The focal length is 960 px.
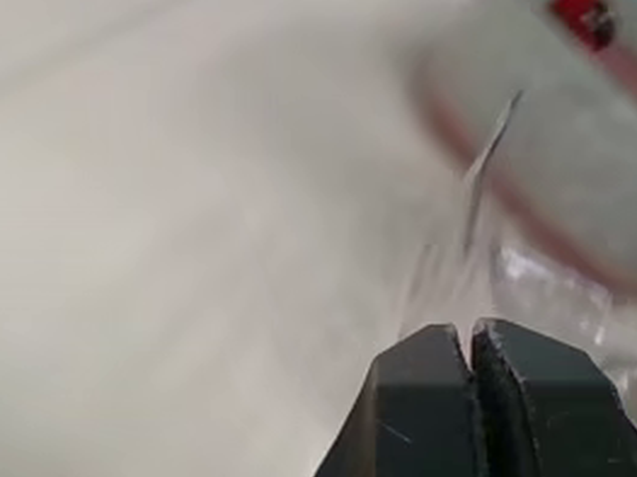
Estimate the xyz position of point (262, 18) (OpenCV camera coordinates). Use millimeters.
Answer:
(-23, -95, 420)

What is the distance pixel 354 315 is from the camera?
0.306 m

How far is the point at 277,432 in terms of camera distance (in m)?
0.264

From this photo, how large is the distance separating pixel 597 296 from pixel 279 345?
0.489 feet

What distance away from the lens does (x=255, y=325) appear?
0.288 metres

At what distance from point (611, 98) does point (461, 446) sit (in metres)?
0.292

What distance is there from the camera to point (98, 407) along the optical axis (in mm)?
246

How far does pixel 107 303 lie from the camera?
0.272 metres

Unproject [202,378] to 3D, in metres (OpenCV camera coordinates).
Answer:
(-0.032, 0.039, 0.266)

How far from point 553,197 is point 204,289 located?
0.481ft

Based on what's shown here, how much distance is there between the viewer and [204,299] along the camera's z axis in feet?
0.945

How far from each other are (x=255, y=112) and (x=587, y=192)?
0.129 metres

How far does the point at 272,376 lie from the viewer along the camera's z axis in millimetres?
277

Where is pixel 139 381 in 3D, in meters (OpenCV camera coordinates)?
(-0.047, 0.038, 0.257)

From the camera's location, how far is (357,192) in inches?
13.95

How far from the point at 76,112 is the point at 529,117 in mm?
164

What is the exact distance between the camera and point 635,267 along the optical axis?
0.375 metres

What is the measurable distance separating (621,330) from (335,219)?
12.3cm
